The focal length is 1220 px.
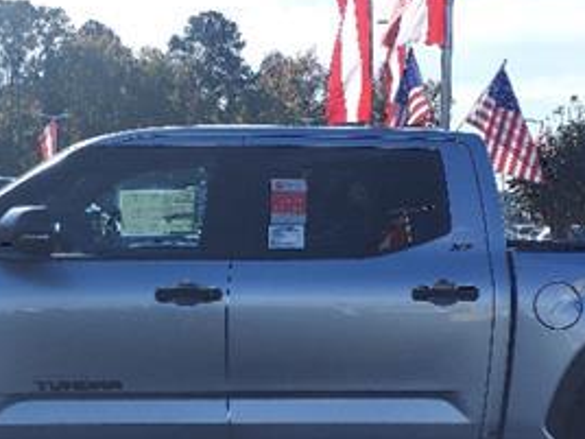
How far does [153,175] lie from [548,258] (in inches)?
73.5

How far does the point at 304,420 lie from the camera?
5.45 meters

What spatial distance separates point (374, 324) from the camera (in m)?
5.42

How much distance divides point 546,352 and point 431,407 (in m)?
0.57

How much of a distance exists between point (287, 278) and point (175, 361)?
2.04 ft

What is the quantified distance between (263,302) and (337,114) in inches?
698

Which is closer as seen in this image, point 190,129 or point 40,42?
point 190,129

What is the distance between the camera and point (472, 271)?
552cm

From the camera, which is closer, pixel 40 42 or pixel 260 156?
pixel 260 156

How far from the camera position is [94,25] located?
7892 centimetres

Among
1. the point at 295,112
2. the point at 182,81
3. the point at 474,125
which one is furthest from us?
the point at 182,81

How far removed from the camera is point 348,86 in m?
21.6

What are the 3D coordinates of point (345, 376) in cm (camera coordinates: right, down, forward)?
(24, 70, 545)

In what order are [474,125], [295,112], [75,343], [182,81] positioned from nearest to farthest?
[75,343]
[474,125]
[295,112]
[182,81]

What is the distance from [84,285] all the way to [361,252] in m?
1.26

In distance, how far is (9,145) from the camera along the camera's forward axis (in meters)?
69.3

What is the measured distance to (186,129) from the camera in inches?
231

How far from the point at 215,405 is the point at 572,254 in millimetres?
1778

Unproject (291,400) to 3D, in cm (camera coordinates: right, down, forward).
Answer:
(0, 82, 547)

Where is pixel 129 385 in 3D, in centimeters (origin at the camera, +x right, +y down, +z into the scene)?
(-73, 74, 543)

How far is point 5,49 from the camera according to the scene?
75237mm

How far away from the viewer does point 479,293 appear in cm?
548

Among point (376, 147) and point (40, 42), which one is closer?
point (376, 147)
